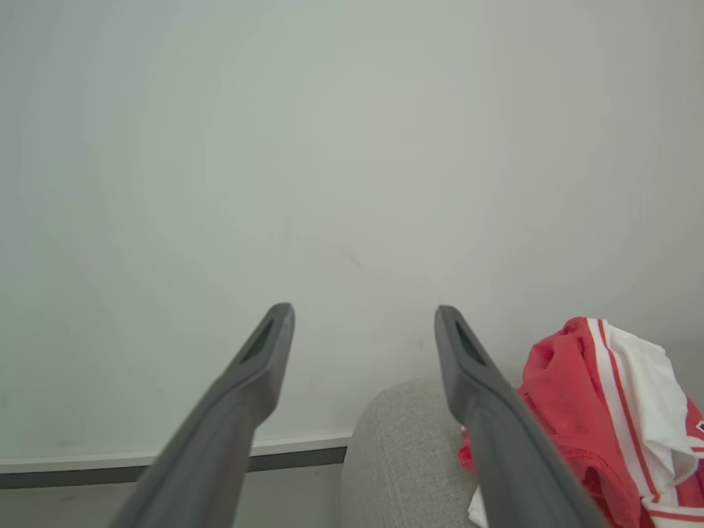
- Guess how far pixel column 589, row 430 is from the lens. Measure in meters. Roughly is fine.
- 0.20 meters
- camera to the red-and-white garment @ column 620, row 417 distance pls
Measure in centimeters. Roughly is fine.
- 22 centimeters
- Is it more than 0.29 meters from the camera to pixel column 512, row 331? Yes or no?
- yes
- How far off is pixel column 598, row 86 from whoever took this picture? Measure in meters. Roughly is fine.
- 0.58 meters
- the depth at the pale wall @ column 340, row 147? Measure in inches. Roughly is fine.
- 23 inches
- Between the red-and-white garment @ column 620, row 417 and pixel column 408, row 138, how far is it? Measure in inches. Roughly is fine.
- 19 inches
